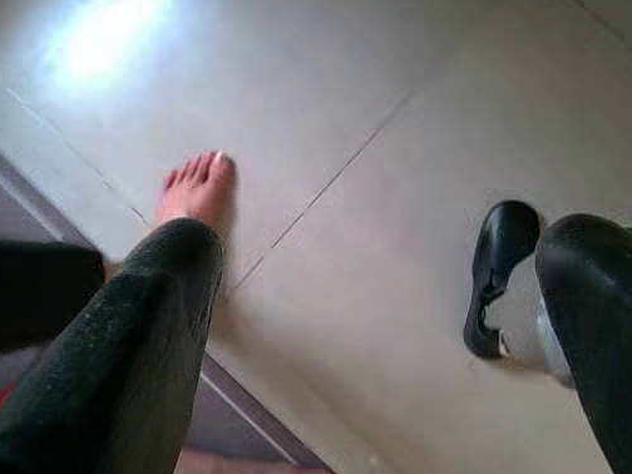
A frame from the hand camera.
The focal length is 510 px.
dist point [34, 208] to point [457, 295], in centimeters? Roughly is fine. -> about 59 centimeters
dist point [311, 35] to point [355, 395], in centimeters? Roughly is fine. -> about 46 centimeters
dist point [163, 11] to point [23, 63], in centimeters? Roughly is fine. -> about 22 centimeters
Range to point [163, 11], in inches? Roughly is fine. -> about 27 inches
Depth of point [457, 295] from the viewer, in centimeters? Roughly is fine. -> about 63 centimeters
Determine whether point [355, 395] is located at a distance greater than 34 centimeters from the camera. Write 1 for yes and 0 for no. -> 1
